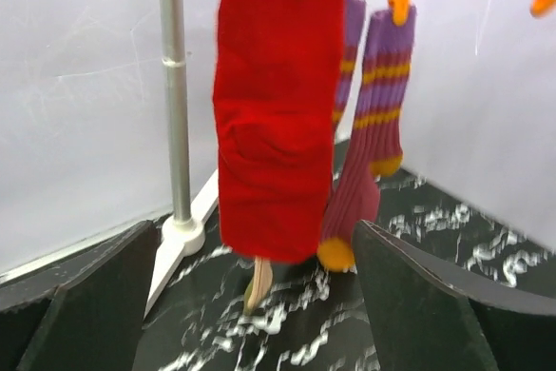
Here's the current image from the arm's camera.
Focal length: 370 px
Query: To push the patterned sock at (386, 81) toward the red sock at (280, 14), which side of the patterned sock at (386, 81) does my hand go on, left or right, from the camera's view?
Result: right
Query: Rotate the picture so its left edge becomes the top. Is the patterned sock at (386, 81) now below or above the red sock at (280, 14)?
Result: below
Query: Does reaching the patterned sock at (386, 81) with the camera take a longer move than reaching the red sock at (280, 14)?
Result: yes
